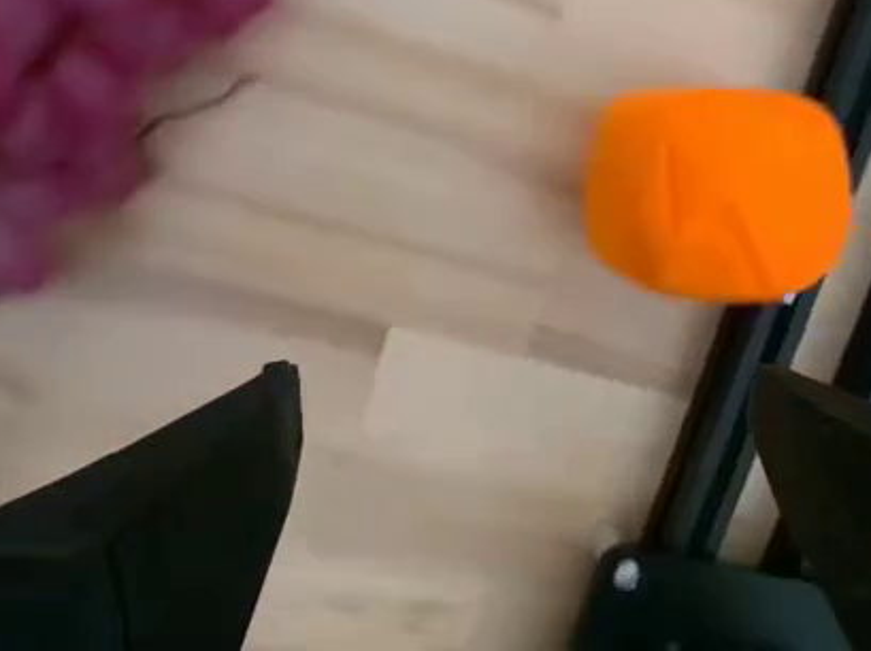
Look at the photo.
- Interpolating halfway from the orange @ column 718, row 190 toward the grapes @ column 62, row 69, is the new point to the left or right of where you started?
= left
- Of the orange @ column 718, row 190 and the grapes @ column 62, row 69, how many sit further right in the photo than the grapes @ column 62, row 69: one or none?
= one
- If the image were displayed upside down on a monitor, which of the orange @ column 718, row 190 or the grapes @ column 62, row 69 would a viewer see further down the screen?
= the grapes
